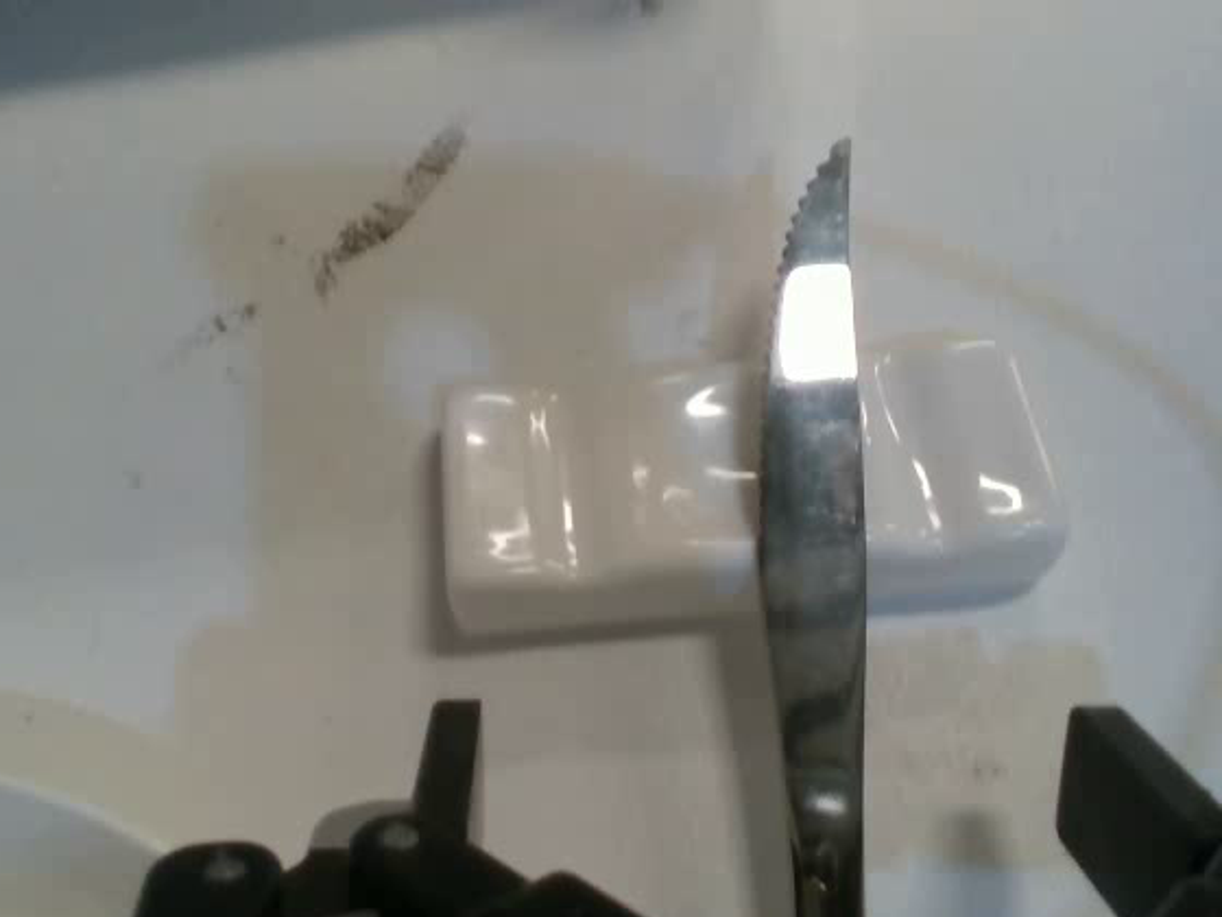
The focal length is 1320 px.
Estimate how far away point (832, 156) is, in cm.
24.8
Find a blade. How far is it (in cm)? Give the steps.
Position in the image: (812, 426)
Edge pixels: (760, 543), (863, 543)
Span in pixels = 863 - 760 = 103 px
Real span ≈ 1.7 cm
Distance from the camera = focal length · real span / span in pixels = 1320 · 1.7 / 103 = 21.8 cm
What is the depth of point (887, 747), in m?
0.228
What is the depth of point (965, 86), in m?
0.277
